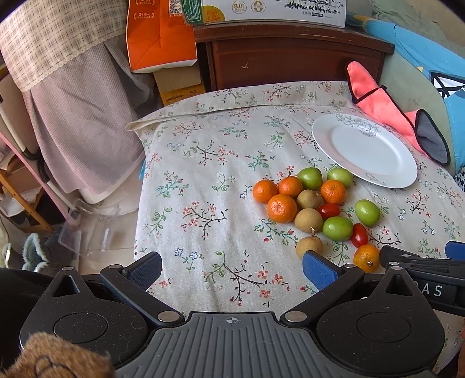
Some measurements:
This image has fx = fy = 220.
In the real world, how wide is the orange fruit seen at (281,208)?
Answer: approx. 0.034 metres
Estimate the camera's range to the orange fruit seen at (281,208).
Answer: approx. 0.229 metres
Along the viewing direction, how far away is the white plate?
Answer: approx. 0.322 metres
